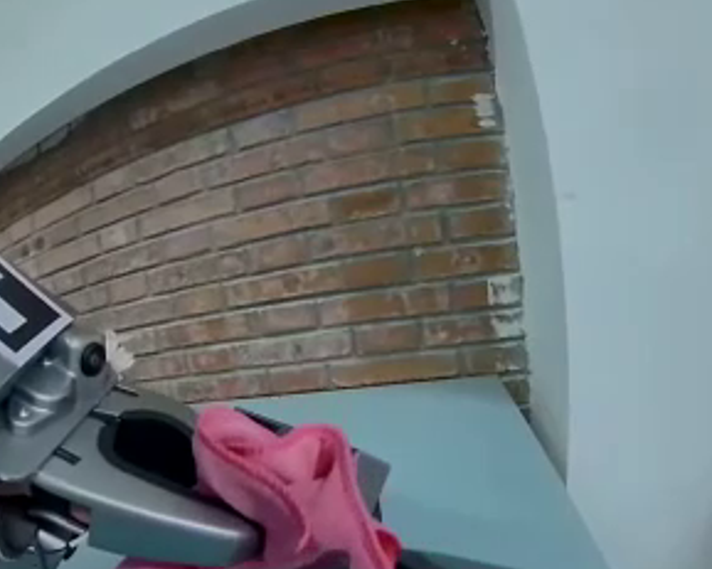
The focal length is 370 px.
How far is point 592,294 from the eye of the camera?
0.394 metres

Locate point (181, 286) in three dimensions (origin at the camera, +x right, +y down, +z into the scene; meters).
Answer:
(-0.346, -0.003, 0.711)

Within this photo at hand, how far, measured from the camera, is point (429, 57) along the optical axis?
0.606 metres

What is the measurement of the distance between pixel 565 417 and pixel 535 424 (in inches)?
6.54

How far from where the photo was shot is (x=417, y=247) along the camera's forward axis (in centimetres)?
62.2

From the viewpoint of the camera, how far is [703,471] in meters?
0.345

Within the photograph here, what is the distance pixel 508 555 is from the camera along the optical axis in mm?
200

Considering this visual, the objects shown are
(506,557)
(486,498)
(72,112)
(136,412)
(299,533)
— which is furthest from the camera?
(72,112)

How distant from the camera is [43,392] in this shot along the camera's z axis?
0.450 feet

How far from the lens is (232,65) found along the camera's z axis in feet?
2.206

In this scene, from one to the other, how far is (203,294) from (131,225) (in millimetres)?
227

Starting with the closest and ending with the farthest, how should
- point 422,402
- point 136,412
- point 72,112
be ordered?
point 136,412
point 422,402
point 72,112

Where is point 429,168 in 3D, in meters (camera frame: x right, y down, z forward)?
(0.120, -0.195, 0.615)

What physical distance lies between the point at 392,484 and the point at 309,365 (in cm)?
36.5

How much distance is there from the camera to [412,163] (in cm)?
62.0

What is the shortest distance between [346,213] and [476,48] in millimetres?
366

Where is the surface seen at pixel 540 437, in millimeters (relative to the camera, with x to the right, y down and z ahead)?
(306, 244, 530)

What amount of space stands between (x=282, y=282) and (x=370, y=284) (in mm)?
161

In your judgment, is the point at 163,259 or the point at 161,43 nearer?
the point at 161,43

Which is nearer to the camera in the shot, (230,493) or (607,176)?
(230,493)

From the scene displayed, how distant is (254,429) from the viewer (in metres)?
0.151

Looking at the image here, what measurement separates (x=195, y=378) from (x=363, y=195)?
0.483 meters

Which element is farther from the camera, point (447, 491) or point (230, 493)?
point (447, 491)
